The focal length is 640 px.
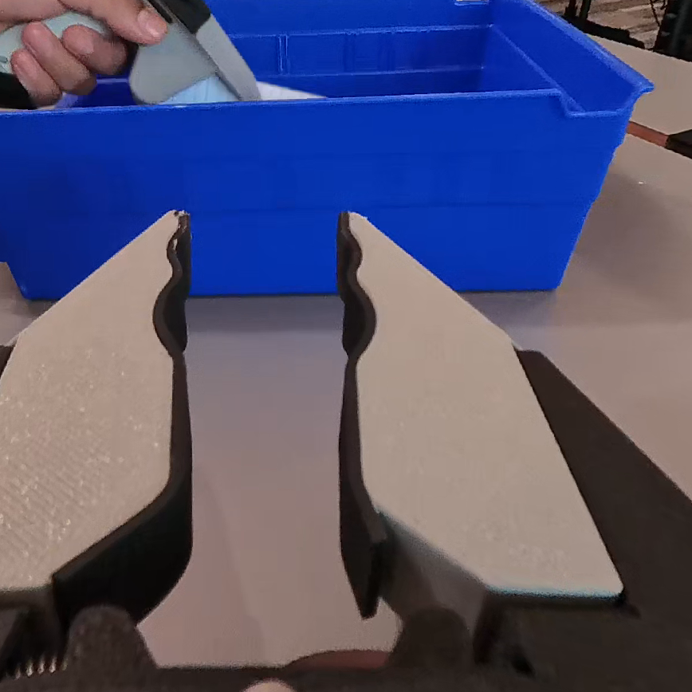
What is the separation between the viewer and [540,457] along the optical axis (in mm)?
83

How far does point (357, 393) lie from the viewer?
0.288 feet

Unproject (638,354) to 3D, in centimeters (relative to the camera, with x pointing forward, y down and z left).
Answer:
(29.1, 0.0, -12.0)

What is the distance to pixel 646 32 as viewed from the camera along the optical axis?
314.9 centimetres

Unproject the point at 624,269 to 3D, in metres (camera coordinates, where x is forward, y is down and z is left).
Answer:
(0.341, -0.042, -0.137)

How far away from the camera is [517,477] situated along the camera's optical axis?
80 mm

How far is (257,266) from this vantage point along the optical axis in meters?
0.297

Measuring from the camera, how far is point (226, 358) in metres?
0.278

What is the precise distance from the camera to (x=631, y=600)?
0.069 meters

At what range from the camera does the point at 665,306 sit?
317mm

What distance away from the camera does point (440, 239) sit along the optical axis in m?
0.293

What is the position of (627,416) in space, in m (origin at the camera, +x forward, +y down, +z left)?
(0.262, 0.024, -0.104)
